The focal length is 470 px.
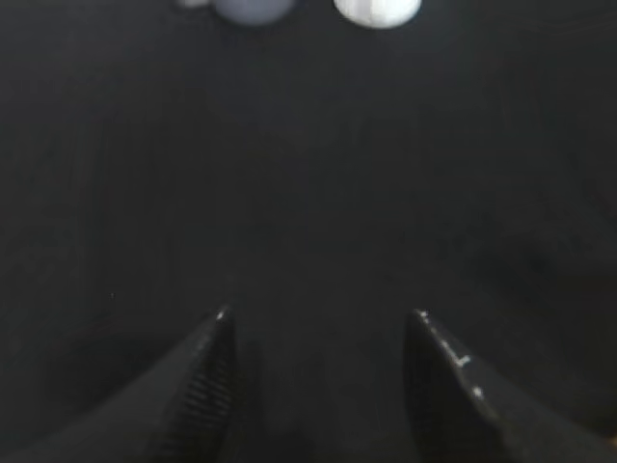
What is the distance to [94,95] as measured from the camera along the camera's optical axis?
0.404m

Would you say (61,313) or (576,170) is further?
(576,170)

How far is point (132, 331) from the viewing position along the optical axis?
293 millimetres

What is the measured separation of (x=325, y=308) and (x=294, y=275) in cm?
3.1

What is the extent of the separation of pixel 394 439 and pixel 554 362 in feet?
0.353

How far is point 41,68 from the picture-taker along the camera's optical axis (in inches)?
16.54

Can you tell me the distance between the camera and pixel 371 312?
0.301 m

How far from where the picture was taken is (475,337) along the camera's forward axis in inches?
11.51

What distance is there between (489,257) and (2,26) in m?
0.477

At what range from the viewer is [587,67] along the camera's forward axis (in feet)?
1.380

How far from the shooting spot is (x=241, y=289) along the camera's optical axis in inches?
12.21

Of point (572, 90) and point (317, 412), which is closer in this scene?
point (317, 412)

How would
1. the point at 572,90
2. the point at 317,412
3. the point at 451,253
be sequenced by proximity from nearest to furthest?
1. the point at 317,412
2. the point at 451,253
3. the point at 572,90

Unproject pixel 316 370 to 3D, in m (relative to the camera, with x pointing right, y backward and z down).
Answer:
(0.005, -0.281, 0.092)

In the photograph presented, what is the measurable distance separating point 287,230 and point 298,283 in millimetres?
42

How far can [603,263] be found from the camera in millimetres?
320

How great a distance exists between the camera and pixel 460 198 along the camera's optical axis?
13.88 inches

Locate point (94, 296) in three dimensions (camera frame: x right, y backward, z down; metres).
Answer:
(-0.137, -0.306, 0.052)

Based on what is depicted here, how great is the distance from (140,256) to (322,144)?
0.529 ft

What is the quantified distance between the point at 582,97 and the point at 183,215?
1.115 ft

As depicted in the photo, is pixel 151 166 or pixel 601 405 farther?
pixel 151 166

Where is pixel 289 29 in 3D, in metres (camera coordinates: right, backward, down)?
(-0.018, -0.454, -0.177)

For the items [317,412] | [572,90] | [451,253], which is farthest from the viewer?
[572,90]
